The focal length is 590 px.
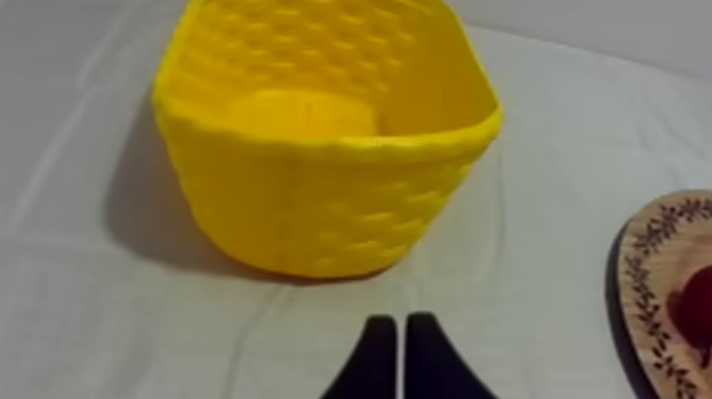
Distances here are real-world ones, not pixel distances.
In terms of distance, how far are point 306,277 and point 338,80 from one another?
0.204m

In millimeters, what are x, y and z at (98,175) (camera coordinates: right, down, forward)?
(-193, -20, 413)

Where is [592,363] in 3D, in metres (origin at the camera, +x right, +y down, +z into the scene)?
(0.148, 0.102, 0.340)

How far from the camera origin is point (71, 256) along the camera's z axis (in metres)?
0.353

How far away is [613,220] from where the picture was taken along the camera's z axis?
0.451m

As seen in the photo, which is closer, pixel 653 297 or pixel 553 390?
pixel 553 390

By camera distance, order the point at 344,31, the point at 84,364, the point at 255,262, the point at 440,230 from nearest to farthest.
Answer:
the point at 84,364 → the point at 255,262 → the point at 440,230 → the point at 344,31

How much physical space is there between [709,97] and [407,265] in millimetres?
545

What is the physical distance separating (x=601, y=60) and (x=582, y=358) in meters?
0.466

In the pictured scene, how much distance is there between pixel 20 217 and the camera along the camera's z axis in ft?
1.213

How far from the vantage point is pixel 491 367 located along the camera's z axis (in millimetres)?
331

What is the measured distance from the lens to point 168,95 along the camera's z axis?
0.301 meters

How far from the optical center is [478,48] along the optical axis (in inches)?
25.38

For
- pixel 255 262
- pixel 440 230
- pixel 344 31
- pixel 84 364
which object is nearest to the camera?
pixel 84 364

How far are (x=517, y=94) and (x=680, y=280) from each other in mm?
266

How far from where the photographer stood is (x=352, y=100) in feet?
1.641

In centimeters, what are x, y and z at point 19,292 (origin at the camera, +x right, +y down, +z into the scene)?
(-21.2, 5.5, 32.3)

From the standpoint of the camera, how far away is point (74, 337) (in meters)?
0.307

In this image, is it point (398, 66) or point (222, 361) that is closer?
point (222, 361)

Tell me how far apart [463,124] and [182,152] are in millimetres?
169

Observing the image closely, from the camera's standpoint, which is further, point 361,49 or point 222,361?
point 361,49

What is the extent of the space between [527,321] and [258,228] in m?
0.179

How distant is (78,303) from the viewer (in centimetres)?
32.6
